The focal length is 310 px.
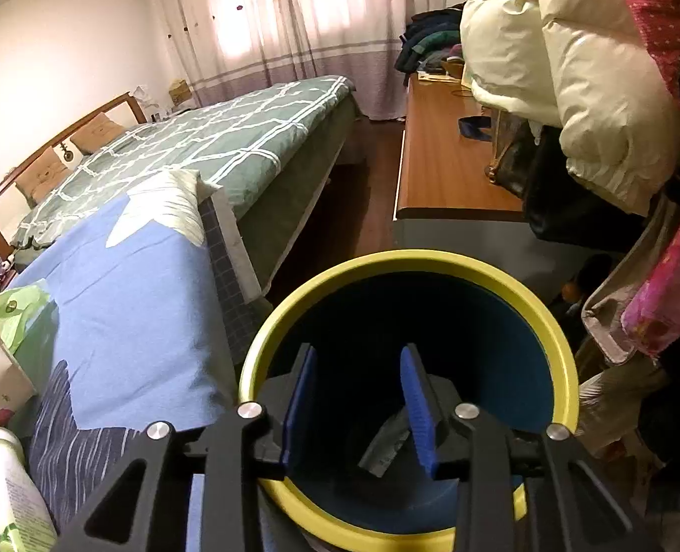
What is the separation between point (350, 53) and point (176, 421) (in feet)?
9.408

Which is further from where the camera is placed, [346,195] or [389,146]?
[389,146]

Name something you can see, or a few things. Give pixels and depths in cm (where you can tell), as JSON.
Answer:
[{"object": "green bottle", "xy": [11, 500]}, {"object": "yellow-rimmed blue bin", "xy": [560, 349], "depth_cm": 16.8}, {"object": "grey scrap", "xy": [385, 444]}]

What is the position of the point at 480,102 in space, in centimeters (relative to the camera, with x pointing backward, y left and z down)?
(-25.9, -14.4, -18.3)

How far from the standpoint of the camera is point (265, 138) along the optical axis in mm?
956

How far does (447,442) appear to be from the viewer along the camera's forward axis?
0.066 meters

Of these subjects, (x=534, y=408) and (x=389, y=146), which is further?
(x=389, y=146)

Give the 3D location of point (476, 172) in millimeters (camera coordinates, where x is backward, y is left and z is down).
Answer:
(-580, -288, -220)

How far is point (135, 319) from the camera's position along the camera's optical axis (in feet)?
0.633

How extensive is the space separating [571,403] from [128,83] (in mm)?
3539

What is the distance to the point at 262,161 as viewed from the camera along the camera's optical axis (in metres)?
0.850

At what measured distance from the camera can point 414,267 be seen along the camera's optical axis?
25.8 cm

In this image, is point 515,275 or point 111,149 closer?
point 515,275

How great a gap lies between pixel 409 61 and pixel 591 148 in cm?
210.7

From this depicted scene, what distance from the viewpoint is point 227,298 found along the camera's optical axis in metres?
0.507

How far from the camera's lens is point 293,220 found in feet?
3.592

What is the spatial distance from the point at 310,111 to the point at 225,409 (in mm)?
1292

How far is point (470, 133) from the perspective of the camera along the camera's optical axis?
27.96 inches
